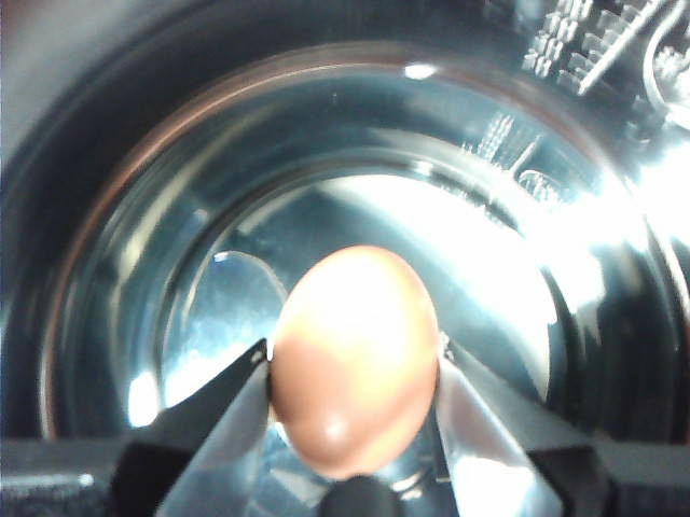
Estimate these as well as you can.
The pot at <325, 183> closer than the egg at <356, 362>? Yes or no? Answer: No.
How far is point <262, 138> from me, looking through this camera? Answer: About 17.6 cm.
Hey, which is nearer the camera, point <148, 205> or point <514, 17>? Answer: Point <514, 17>.
Length of the straight line joining the egg at <356, 362> and the pot at <325, 183>? Answer: About 10.0 cm.
how about point <662, 281>, is it farther than 30 cm from the camera
Yes or no? Answer: No.
i need the depth for point <555, 61> Answer: About 13.0 cm.
Tell me how far into the scene point <12, 249> sits, measured from the camera. Answer: About 13.7 cm.
Determine the distance from point <148, 205> to point <12, 249>. Answer: About 4.4 cm.
